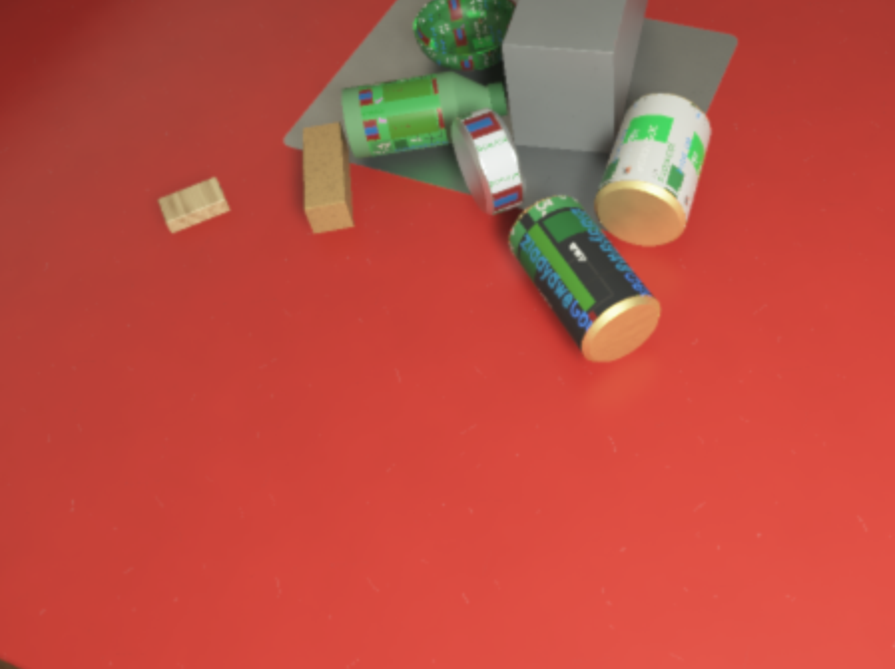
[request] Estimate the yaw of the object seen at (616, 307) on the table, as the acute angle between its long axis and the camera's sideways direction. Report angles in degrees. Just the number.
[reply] 65
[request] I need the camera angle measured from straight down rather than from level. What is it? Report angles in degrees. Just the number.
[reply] 36
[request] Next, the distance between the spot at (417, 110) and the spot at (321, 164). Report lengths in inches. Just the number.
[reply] 4
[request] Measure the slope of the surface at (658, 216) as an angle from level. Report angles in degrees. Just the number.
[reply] 90
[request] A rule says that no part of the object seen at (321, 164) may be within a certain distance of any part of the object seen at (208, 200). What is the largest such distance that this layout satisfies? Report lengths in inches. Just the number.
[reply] 3
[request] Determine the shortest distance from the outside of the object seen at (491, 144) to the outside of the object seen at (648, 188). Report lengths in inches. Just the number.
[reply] 2
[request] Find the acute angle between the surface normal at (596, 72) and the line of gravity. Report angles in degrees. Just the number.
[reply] 90
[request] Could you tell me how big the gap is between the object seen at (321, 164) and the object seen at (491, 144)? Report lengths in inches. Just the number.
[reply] 4
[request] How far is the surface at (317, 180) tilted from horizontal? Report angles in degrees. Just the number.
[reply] 0
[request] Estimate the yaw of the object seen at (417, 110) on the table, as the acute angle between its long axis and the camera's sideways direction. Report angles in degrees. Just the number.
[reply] 6
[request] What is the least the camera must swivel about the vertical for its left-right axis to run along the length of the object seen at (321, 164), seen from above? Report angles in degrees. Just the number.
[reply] 83
